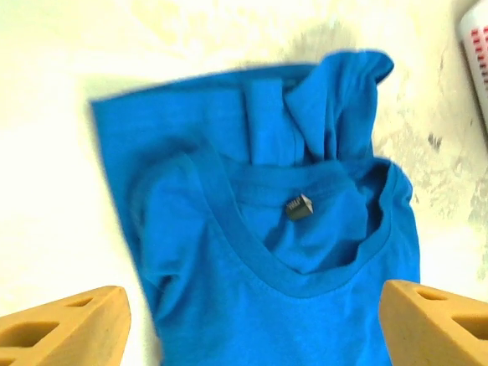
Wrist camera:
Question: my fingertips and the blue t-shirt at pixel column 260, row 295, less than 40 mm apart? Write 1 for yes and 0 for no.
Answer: 0

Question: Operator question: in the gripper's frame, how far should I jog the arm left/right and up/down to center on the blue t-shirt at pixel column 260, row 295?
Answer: right by 6 mm and down by 78 mm

